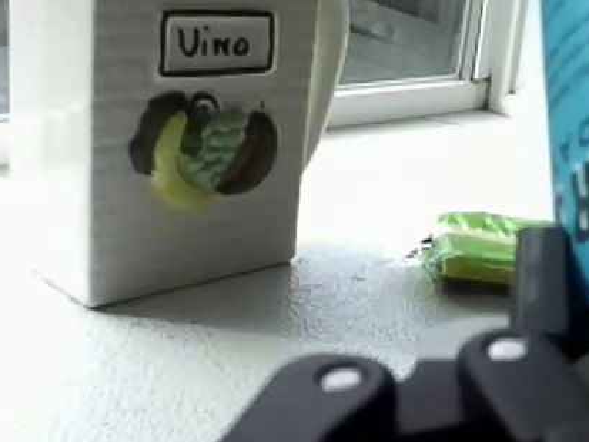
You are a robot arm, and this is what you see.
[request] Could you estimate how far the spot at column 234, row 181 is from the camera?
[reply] 518 millimeters.
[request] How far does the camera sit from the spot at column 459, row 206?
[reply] 672 millimeters.
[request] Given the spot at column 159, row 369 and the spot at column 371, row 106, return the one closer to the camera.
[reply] The spot at column 159, row 369.
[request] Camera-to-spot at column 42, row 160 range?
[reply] 514 millimeters.
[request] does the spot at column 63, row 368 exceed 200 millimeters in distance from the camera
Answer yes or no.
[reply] Yes.
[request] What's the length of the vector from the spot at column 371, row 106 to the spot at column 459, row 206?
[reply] 184 millimeters.
